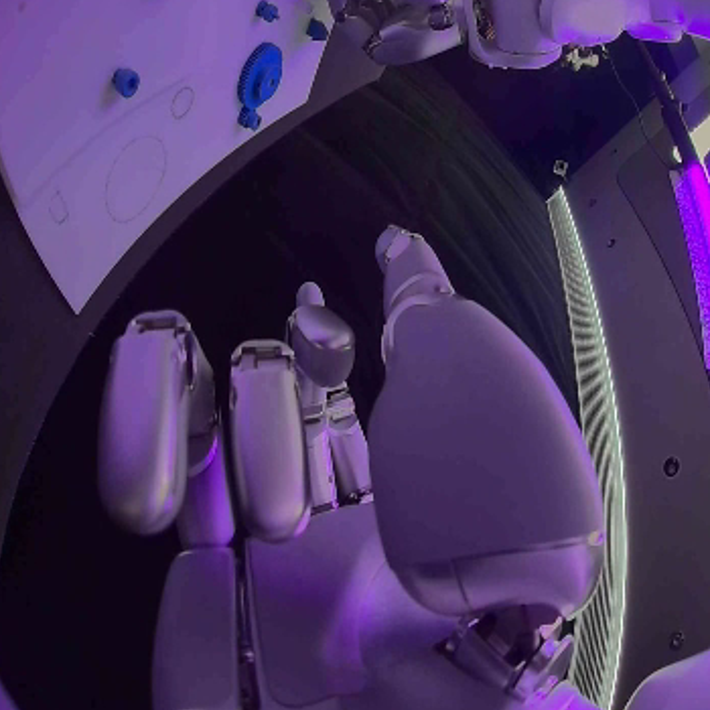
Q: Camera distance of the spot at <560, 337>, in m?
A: 1.440 m
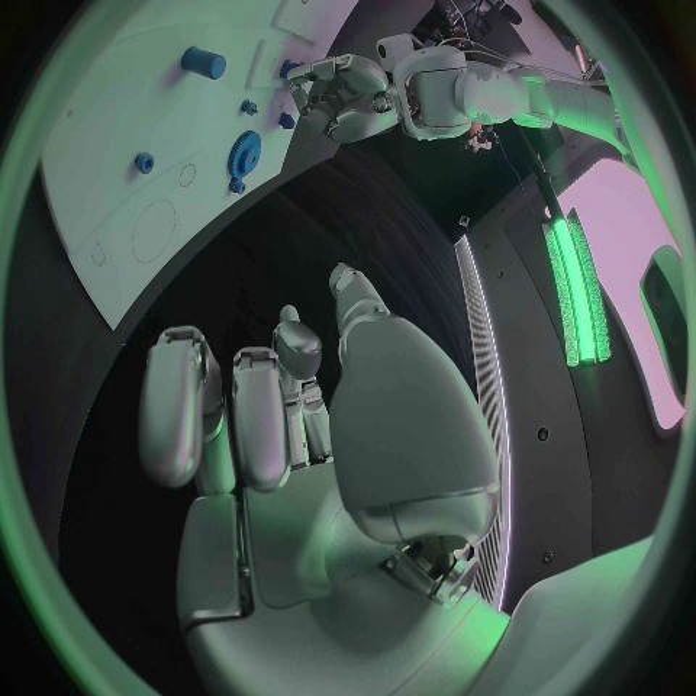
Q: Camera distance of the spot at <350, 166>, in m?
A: 1.345 m
